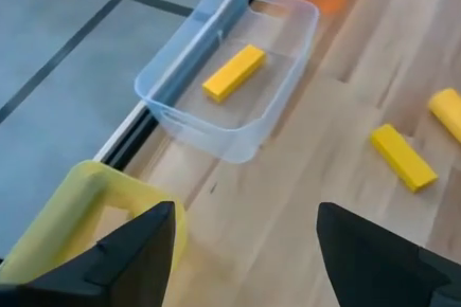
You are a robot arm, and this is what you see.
If a vertical line swept across the image from right to left, which would it hit last: the yellow block seen at 458,115 or the yellow bar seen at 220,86? Answer: The yellow bar
Sweeping your eyes left to right across the picture, which one do you see second, the yellow bar or the yellow block seen at 458,115? Answer: The yellow block
